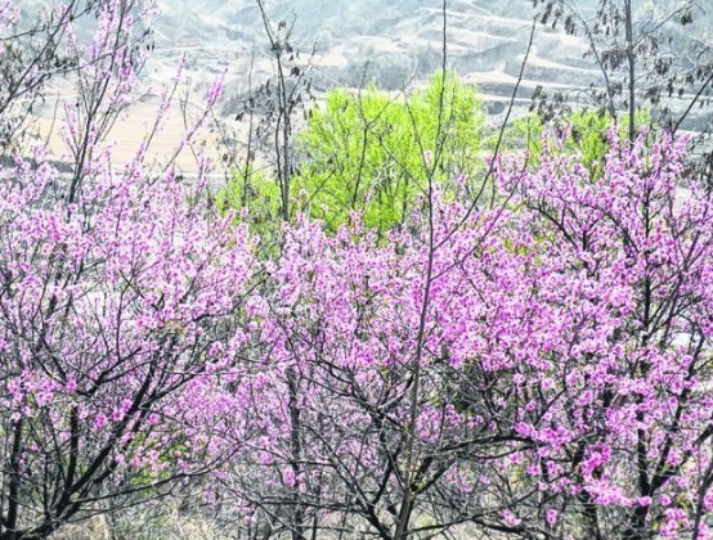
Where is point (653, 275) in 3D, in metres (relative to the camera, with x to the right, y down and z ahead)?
(2.17, 0.04, 5.95)

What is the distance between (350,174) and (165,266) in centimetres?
1380

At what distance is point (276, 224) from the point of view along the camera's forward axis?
330 inches

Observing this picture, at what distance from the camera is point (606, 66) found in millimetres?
9780

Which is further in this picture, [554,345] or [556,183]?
[556,183]

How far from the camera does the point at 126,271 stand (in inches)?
218

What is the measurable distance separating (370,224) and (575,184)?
13.6 metres

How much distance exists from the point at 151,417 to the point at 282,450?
67.7 inches

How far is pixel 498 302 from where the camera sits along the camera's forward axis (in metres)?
5.52

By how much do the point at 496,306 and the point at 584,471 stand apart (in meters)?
1.22

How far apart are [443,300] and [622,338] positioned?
1268 millimetres

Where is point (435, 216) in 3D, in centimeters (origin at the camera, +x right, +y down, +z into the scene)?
(70, -47, 709)

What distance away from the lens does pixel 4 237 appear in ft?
18.6

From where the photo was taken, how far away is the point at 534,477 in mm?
5773

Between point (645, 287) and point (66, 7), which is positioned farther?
point (645, 287)

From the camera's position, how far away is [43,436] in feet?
20.3

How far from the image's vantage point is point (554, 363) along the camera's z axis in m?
5.56

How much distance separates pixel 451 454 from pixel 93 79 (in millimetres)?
3595

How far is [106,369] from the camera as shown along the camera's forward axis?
211 inches

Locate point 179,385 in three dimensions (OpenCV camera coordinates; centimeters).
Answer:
(-120, 78, 535)
